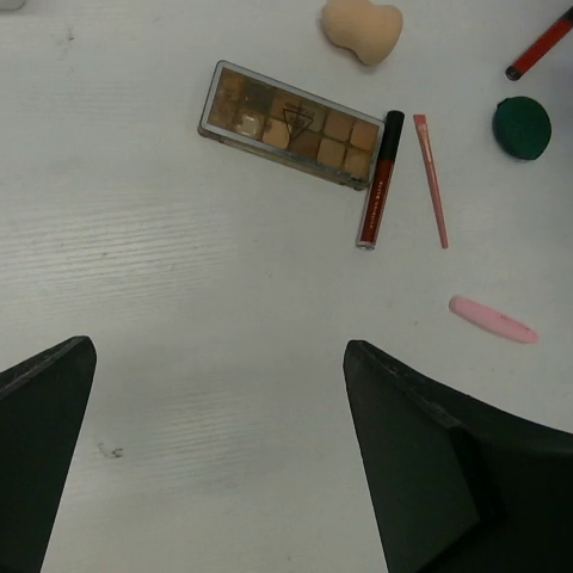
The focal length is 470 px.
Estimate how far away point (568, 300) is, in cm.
37.6
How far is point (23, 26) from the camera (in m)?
0.30
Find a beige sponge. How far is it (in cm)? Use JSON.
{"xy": [361, 28], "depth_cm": 31.5}
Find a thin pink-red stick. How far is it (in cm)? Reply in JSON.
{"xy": [432, 179], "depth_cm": 35.2}
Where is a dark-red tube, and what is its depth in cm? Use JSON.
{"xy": [379, 179], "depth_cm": 33.6}
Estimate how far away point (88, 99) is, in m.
0.30
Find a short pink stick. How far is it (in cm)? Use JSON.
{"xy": [493, 320], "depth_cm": 35.8}
